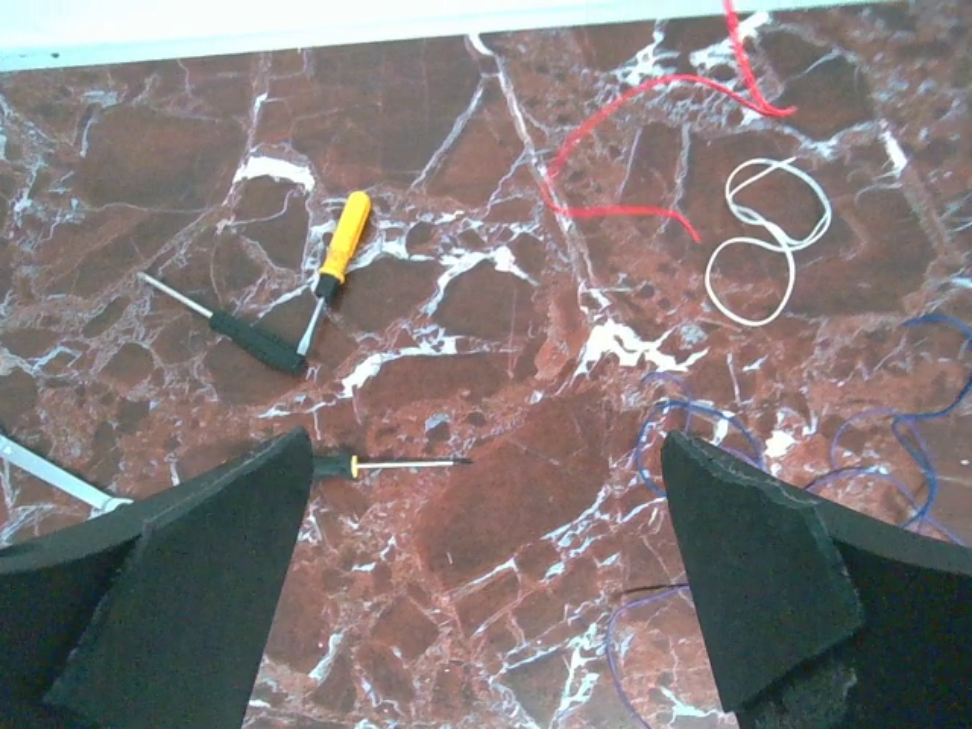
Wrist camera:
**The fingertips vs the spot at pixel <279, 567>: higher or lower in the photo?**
higher

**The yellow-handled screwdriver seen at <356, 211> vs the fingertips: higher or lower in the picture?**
higher

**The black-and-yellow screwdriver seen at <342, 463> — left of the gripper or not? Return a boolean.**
true

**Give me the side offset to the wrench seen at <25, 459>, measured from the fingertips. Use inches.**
left by 11.8 in

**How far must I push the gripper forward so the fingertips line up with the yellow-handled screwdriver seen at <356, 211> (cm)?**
28.2 cm

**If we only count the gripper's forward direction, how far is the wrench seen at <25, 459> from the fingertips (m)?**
0.119 m

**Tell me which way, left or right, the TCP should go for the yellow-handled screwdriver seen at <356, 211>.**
left

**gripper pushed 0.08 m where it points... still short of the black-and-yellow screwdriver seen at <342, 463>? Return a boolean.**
true

